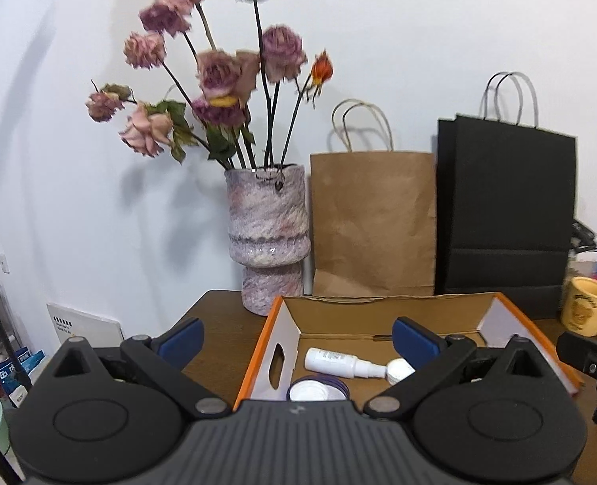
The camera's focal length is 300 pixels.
| farther item, the spot at pixel x=370, y=154 vs the spot at pixel x=449, y=374 | the spot at pixel x=370, y=154 |
| camera range to the spot at pixel x=458, y=175 | 14.8 inches |
| camera distance difference the spot at pixel x=306, y=201 vs the spot at pixel x=523, y=164 | 6.6 inches |
